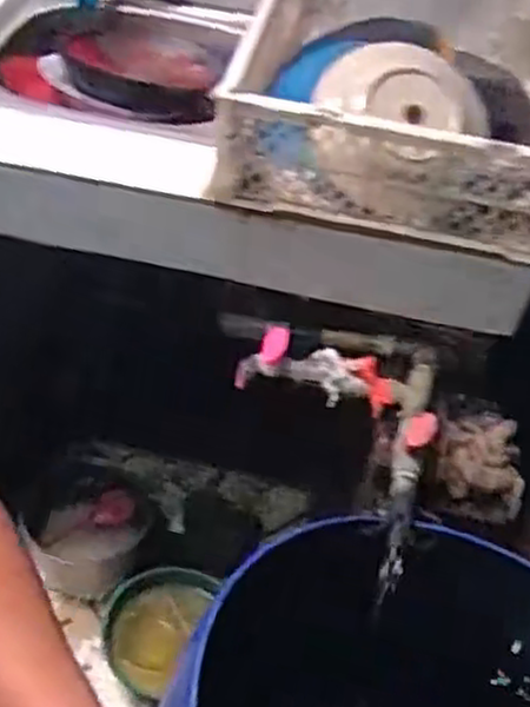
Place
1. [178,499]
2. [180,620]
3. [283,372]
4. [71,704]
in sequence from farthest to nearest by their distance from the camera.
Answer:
[178,499]
[180,620]
[283,372]
[71,704]

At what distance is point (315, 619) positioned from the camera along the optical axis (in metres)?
1.098

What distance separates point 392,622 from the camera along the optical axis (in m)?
1.078

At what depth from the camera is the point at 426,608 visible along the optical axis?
1068mm

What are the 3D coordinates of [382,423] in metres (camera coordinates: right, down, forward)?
(0.136, 0.082, 1.000)

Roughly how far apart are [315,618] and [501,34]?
0.831 m

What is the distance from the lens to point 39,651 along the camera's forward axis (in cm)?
38.2

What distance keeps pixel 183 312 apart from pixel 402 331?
0.935 ft

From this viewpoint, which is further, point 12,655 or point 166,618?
point 166,618

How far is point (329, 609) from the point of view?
1.093 metres

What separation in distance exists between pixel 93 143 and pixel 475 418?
1.858 feet

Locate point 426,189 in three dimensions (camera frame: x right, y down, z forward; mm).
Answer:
(172, -175, 931)

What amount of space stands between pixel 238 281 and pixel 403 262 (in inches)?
7.87

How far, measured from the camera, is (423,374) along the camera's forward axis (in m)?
1.028

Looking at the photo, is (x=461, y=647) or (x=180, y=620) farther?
(x=180, y=620)

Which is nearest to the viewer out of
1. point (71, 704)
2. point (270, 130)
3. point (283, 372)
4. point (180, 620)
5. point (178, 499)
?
point (71, 704)

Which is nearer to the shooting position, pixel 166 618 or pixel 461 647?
pixel 461 647

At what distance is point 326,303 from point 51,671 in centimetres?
72.1

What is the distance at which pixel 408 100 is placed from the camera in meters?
0.984

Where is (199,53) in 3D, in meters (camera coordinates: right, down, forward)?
(-0.099, -0.450, 1.299)

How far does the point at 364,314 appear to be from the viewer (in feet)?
3.433

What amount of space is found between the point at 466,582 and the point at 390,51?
637mm

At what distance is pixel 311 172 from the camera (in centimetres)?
93.7
